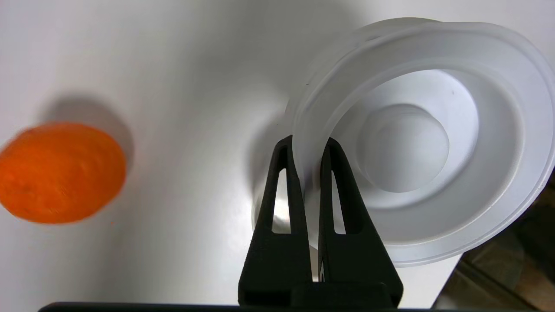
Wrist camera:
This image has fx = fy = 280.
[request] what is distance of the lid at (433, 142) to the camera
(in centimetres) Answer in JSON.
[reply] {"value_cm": 13.9}
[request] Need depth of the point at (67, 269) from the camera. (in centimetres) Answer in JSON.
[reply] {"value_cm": 25.2}
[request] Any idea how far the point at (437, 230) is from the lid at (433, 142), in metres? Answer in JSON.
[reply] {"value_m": 0.051}
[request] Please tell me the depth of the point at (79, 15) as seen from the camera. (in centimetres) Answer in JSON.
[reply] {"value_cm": 22.7}
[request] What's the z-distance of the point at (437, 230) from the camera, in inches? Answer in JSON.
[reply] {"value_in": 6.1}
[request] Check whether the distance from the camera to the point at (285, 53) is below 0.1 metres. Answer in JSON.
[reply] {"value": false}
